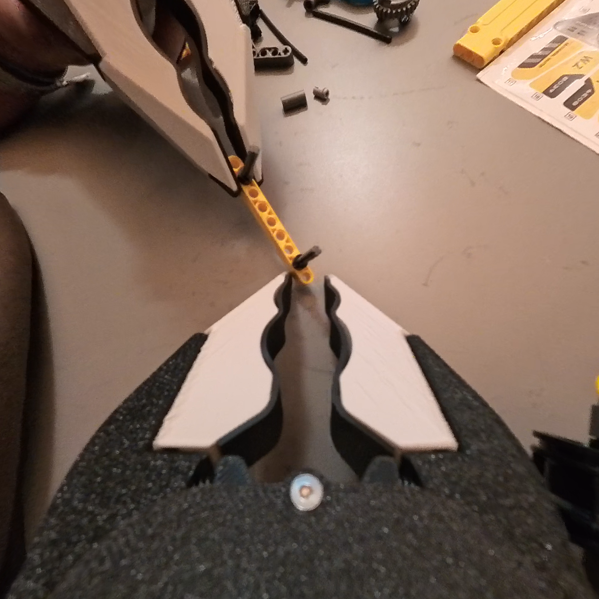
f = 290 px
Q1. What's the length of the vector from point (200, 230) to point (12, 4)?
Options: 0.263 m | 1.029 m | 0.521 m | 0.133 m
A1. 0.133 m

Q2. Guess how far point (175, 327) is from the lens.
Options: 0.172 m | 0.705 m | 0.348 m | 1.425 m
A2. 0.172 m

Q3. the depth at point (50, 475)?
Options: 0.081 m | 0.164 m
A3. 0.164 m

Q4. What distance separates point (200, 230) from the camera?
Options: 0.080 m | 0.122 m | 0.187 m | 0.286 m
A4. 0.187 m

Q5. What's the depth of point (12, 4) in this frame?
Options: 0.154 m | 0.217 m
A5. 0.154 m

